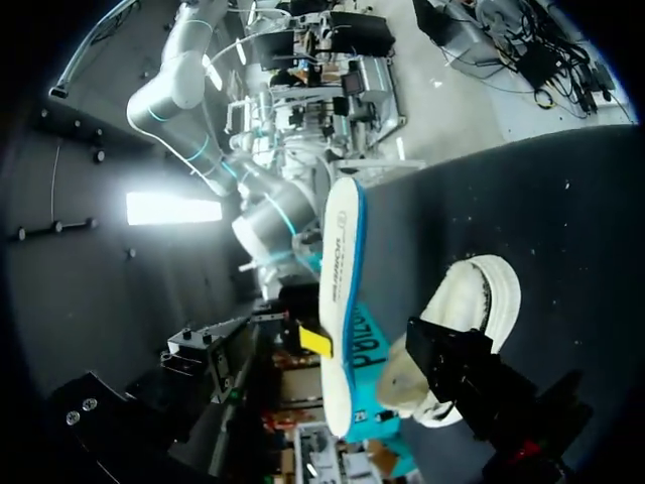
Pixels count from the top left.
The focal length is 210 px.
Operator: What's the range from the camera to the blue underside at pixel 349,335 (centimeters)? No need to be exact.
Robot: Roughly 13 cm from the viewpoint.
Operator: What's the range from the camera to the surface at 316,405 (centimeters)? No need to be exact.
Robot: Roughly 224 cm from the viewpoint.
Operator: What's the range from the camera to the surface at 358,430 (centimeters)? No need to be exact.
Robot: Roughly 42 cm from the viewpoint.
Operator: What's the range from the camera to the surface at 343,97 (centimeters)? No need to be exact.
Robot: Roughly 192 cm from the viewpoint.
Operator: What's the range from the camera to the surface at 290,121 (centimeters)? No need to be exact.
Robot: Roughly 321 cm from the viewpoint.
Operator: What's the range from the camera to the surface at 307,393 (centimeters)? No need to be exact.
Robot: Roughly 296 cm from the viewpoint.
